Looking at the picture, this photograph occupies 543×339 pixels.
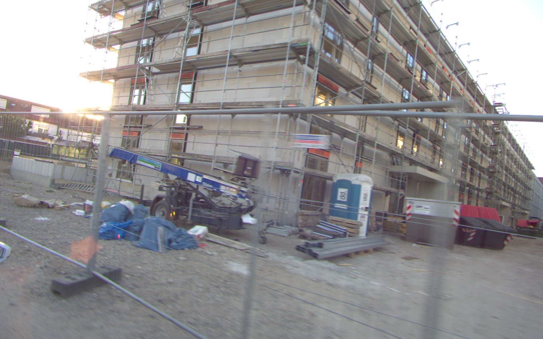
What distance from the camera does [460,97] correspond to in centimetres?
120

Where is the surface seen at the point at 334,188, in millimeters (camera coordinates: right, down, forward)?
(2286, 413, 10413)

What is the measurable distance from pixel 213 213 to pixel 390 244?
6.03m

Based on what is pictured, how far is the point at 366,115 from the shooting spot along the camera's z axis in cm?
169

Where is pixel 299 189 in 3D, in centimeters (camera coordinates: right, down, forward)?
(91, 40, 943)

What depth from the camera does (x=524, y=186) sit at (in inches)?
1993

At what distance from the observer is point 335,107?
157cm

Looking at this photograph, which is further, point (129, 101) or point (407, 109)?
point (129, 101)

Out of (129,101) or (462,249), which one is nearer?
(462,249)

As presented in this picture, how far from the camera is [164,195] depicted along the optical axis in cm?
838

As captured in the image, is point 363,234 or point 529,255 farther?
point 529,255

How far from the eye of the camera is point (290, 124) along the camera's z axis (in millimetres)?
10636

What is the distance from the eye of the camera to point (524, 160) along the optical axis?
48827 millimetres

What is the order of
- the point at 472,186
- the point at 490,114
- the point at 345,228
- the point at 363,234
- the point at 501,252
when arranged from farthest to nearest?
1. the point at 472,186
2. the point at 501,252
3. the point at 363,234
4. the point at 345,228
5. the point at 490,114

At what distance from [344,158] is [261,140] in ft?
14.4

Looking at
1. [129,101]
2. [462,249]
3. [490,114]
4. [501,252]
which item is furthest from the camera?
[129,101]

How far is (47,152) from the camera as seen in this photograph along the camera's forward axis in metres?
32.6

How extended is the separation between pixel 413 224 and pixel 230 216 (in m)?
7.50

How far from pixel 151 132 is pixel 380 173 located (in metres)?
12.5

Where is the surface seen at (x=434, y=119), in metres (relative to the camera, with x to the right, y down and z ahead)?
(0.80, -0.27, 1.38)

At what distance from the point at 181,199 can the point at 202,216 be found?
1544 millimetres

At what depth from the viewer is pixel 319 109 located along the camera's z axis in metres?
1.80

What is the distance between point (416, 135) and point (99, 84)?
1933cm
